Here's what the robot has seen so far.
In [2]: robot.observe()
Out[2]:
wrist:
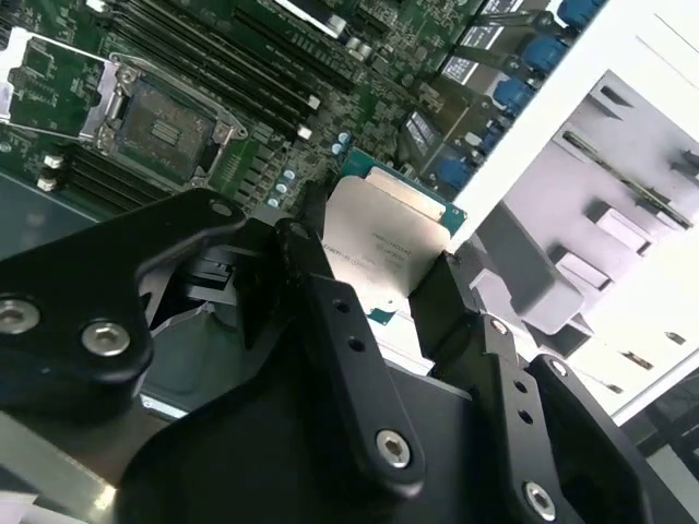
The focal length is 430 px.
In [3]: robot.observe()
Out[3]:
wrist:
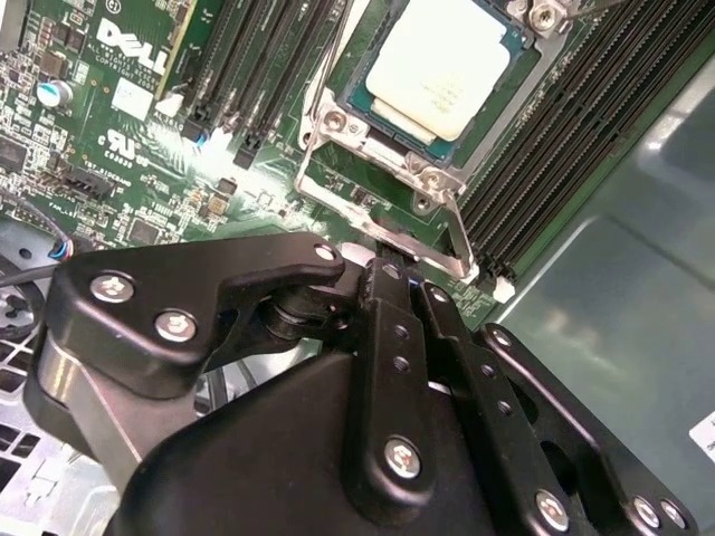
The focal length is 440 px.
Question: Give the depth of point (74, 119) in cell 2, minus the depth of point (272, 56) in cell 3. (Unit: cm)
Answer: 14.8

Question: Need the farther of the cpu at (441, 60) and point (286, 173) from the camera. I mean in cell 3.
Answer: point (286, 173)

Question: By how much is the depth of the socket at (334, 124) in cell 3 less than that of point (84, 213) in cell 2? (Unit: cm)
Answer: 16.9

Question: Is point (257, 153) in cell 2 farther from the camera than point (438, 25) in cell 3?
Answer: yep

